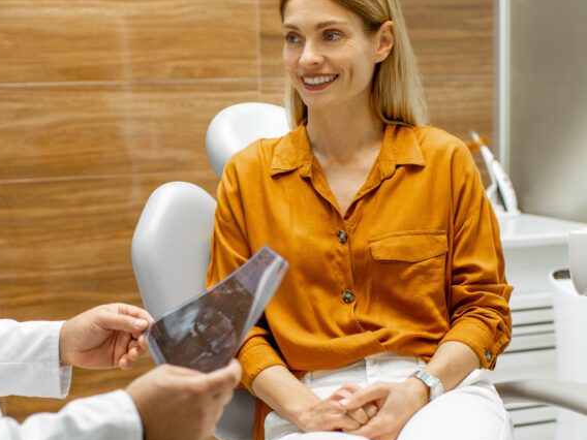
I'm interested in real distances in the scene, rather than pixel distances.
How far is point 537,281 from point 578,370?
412 mm

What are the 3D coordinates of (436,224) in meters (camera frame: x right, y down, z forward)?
(0.27, 0.01, 1.84)

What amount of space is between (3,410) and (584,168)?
2.09 meters

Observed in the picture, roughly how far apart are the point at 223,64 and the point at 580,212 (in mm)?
1303

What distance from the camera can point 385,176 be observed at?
1.87 meters

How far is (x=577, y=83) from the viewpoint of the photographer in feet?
10.8

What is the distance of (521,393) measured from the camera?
1844mm

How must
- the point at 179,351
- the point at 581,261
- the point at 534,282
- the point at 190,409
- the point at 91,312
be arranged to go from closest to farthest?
the point at 190,409 → the point at 179,351 → the point at 91,312 → the point at 581,261 → the point at 534,282

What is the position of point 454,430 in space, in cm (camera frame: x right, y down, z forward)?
(25, 33, 152)

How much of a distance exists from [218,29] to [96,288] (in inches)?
37.3

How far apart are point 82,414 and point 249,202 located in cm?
88

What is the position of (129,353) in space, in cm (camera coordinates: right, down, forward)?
(-26, 22, 153)

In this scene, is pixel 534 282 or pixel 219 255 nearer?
pixel 219 255

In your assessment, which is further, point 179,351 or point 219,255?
point 219,255

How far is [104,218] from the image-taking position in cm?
313

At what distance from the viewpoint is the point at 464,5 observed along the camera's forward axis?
11.6ft

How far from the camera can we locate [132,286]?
320cm

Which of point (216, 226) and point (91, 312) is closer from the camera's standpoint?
point (91, 312)

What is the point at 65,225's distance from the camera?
3088mm

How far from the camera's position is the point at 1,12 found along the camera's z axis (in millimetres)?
2950

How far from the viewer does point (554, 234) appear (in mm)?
2921

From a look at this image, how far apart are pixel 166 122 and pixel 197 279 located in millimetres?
1399

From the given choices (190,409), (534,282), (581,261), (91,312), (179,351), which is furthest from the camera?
(534,282)
